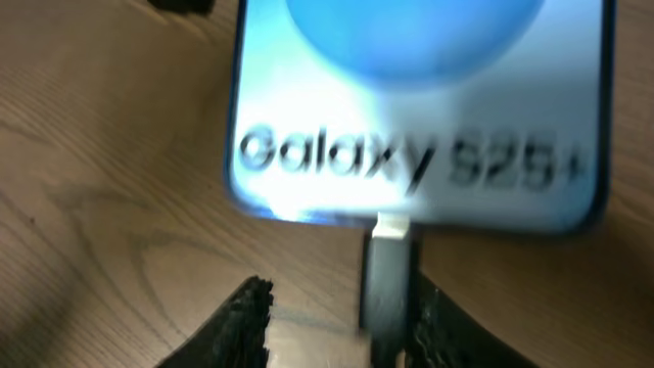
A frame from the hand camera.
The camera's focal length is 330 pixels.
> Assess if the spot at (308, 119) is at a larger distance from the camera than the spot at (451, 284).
No.
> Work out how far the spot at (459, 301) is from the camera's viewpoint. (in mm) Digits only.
251
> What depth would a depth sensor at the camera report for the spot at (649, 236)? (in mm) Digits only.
252
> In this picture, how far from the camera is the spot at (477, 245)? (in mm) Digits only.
263
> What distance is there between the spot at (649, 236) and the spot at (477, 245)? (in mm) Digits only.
127
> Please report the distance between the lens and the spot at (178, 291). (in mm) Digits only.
278
